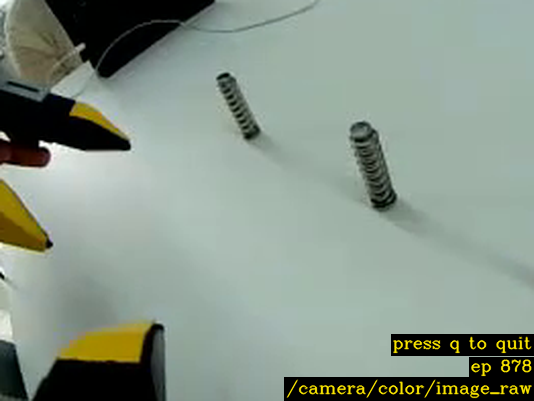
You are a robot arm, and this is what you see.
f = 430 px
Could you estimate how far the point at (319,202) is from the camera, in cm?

Somewhere near 26.9cm.

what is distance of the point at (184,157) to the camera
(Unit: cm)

36.4cm, roughly.

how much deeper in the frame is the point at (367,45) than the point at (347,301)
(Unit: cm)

Depth difference is 16.3cm.

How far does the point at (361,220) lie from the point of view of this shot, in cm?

It's about 24.5cm away.

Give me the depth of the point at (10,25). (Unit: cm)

It's roughly 77.2cm from the lens.

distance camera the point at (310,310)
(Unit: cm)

Maybe 22.0cm.

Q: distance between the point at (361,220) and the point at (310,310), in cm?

Roughly 6.2cm in a straight line.

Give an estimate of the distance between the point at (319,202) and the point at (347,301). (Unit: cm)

Somewhere around 7.6cm.

